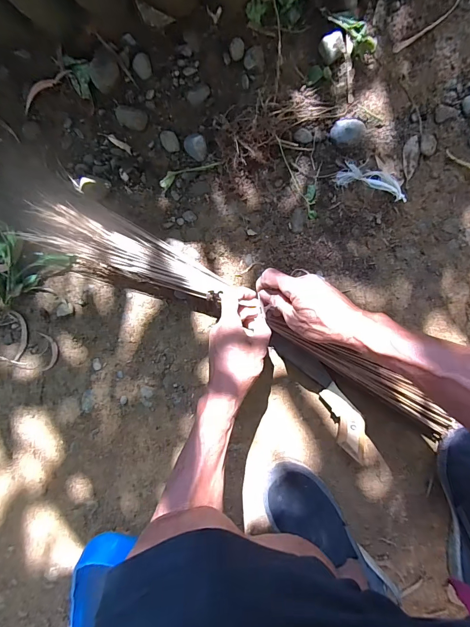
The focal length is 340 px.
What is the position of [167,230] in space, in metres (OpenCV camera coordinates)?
(-0.118, -0.147, 0.597)

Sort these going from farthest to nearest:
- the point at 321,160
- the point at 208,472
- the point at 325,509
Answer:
the point at 321,160 → the point at 325,509 → the point at 208,472

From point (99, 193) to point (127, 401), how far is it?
364 millimetres

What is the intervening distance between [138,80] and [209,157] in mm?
158

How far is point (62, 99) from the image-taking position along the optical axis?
0.565m

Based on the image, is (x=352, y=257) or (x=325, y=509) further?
(x=352, y=257)

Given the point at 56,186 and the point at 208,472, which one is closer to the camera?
the point at 208,472

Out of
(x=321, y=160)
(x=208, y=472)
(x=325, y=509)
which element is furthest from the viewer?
(x=321, y=160)

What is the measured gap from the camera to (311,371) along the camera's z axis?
1.825 ft

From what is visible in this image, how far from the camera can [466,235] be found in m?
0.550

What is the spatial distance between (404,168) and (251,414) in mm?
491

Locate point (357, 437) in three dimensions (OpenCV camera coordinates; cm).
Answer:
(19.0, 19.1, 50.9)

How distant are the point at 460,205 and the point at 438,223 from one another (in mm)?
49

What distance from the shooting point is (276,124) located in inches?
21.40

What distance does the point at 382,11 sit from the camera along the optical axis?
1.705 ft

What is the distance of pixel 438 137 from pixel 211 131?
0.379m

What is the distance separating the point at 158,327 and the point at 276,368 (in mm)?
220

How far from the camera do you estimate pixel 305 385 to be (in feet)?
1.850

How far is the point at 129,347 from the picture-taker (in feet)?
1.982

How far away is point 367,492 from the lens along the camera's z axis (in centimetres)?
55.7

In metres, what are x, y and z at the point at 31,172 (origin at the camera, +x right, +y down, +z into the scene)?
(-0.347, -0.240, 0.585)

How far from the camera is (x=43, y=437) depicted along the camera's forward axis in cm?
59.9
